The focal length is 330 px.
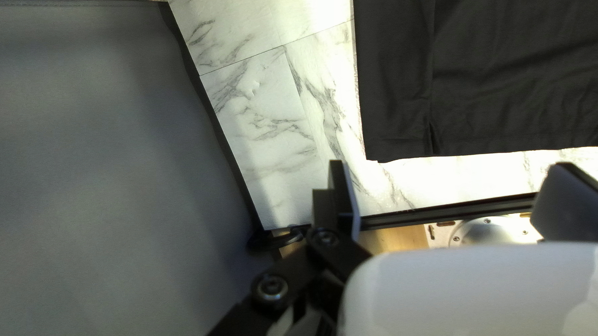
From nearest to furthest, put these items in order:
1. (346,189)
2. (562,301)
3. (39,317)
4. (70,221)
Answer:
1. (562,301)
2. (346,189)
3. (39,317)
4. (70,221)

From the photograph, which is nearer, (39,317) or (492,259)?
(492,259)

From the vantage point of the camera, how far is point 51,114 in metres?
0.374

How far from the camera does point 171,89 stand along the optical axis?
0.544 metres

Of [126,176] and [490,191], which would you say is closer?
[126,176]

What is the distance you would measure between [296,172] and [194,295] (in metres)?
0.253

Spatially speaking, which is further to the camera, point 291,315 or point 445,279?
point 291,315

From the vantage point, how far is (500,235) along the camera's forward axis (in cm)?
49.0

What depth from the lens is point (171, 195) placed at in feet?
1.668

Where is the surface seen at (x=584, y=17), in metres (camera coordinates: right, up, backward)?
(0.329, 0.186, -0.396)

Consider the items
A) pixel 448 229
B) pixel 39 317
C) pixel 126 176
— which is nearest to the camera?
pixel 39 317

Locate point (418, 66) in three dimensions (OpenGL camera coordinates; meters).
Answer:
(0.158, 0.150, -0.461)

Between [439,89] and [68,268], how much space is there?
0.499m

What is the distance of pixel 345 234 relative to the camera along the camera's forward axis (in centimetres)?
10.9

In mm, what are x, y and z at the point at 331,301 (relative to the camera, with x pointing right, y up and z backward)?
(10, -40, -109)

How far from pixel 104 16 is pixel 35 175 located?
0.784ft

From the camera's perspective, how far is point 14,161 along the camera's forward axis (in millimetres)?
334

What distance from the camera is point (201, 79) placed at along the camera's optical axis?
1.863 ft

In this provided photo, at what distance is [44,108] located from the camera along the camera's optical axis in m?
0.369

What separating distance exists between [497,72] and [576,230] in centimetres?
38.6

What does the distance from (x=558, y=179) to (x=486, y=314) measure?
97 mm

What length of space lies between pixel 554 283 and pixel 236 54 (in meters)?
0.530

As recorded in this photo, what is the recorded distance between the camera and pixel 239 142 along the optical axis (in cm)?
60.0
